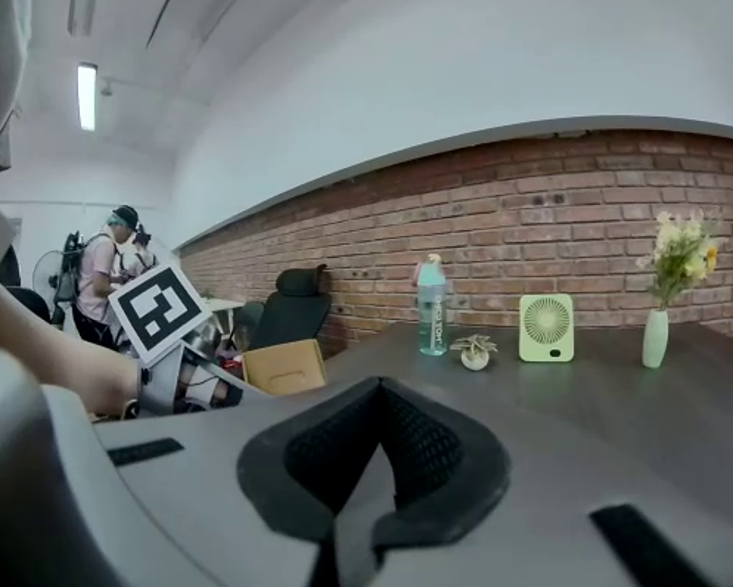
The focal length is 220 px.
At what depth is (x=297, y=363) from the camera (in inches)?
8.89

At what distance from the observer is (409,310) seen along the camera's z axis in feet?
3.025

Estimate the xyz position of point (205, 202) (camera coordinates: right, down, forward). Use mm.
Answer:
(-1585, -843, 1841)

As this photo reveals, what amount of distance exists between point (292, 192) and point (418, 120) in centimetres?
74.1

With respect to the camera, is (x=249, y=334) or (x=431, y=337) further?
(x=249, y=334)

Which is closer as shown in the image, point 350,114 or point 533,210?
point 533,210

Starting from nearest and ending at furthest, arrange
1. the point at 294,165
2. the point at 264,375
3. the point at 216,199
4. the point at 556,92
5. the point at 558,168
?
the point at 264,375, the point at 556,92, the point at 558,168, the point at 294,165, the point at 216,199

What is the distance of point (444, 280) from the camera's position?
0.558 meters

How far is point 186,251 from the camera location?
2.778 metres

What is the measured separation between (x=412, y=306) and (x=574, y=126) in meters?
0.886

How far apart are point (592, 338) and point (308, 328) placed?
100.0 centimetres

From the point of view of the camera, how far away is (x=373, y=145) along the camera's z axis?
2.509 feet

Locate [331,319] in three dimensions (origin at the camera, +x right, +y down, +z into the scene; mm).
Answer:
(-189, 138, 1192)

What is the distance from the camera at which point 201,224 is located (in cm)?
194.2

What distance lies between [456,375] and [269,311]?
1.012 m

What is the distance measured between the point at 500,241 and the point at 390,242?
44.7 cm

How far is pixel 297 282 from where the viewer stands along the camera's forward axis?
108.5 cm

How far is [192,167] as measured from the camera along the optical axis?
2144mm

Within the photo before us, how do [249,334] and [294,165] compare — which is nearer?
[294,165]

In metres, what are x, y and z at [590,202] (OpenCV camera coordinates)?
(0.728, -0.284, 0.484)

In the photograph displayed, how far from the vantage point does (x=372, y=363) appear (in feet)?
1.893

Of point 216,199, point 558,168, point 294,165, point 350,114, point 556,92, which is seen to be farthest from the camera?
point 216,199

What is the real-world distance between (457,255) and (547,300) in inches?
15.09
